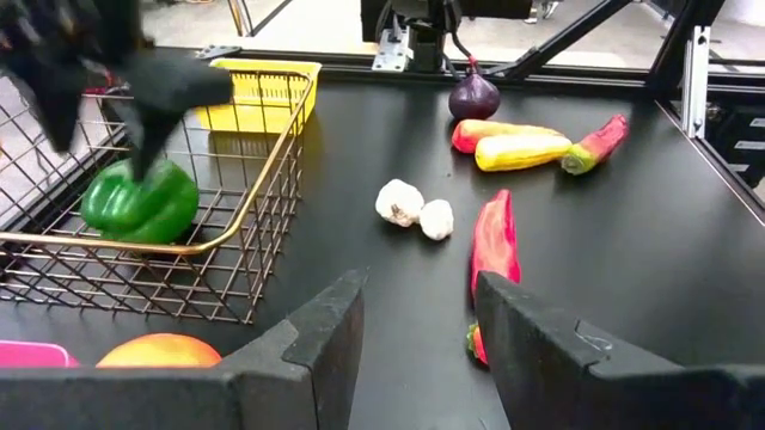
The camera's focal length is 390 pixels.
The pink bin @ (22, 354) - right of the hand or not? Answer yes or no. No
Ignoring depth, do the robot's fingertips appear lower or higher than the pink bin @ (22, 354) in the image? Higher
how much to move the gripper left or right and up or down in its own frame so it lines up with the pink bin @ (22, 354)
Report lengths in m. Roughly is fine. 0.22 metres to the left and 0.10 metres down
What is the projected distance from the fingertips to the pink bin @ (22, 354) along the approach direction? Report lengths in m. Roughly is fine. Approximately 0.09 metres
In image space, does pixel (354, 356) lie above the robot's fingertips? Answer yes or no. No
